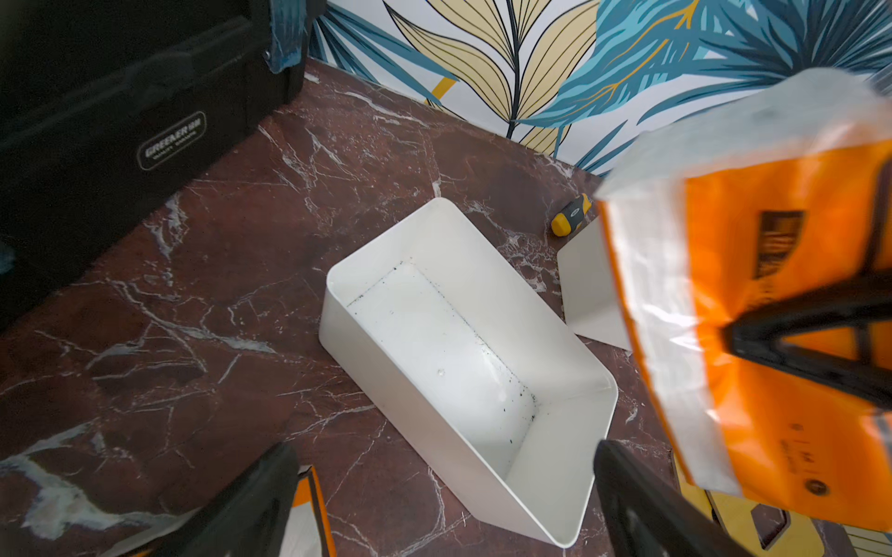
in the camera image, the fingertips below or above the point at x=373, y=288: below
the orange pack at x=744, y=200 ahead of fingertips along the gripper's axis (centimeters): 3.8
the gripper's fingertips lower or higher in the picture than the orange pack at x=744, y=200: lower
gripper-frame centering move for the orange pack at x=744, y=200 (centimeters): right by 9.7, up by 6.3
